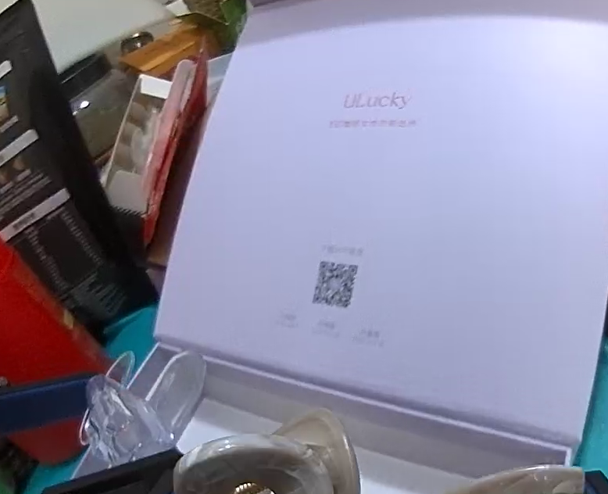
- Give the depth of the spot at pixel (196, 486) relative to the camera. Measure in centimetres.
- ~9.4 centimetres.
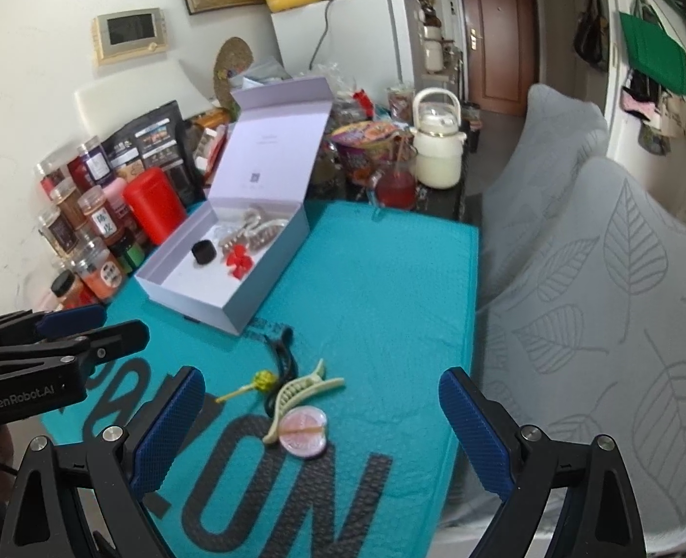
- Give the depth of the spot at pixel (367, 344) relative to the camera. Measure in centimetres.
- ~34.9 centimetres.
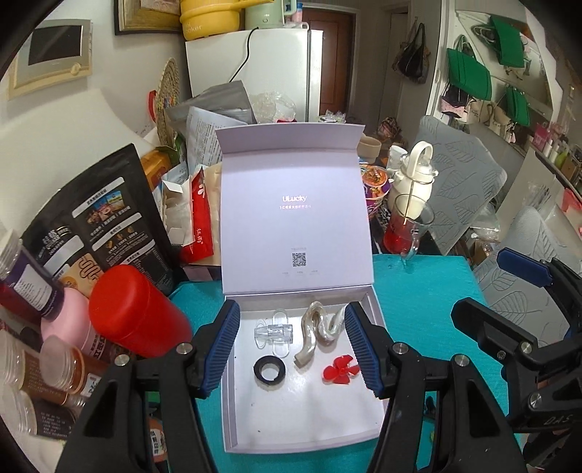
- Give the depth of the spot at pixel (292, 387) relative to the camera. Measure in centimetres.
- ~26.9 centimetres.
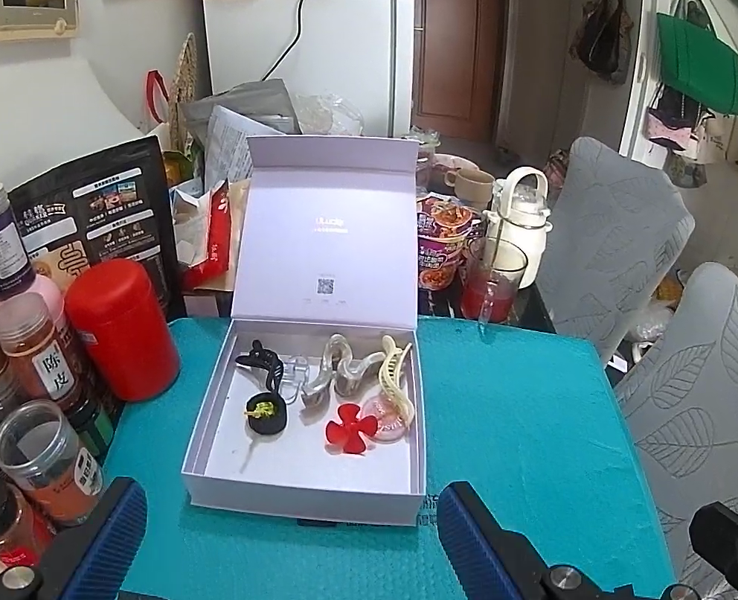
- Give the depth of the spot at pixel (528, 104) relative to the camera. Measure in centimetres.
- ~324.3 centimetres.
